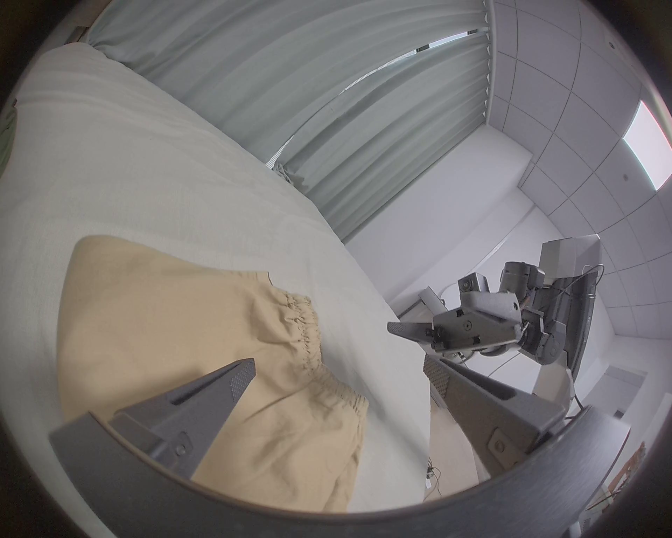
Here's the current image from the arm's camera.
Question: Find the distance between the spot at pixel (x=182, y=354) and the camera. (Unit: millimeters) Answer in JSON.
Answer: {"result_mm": 92}

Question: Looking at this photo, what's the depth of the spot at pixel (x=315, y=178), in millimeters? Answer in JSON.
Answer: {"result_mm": 1346}

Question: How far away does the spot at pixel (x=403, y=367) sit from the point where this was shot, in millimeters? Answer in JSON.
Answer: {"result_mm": 473}

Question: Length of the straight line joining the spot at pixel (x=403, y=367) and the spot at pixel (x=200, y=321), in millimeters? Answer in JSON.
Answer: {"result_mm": 529}

